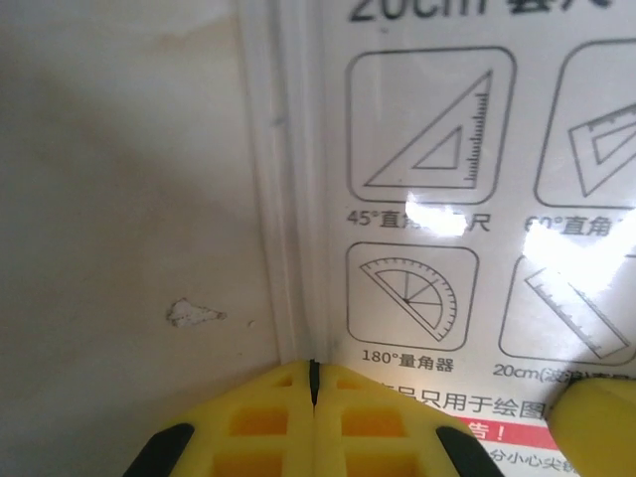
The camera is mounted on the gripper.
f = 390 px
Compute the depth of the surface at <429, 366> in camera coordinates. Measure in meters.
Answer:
0.085m
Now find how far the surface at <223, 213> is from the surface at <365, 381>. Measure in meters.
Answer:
0.044m
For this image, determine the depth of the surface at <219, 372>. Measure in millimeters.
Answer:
81mm
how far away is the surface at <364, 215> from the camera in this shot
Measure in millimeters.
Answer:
72mm
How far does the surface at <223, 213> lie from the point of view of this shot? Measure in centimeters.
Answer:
6.9cm
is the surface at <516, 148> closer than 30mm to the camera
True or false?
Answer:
false
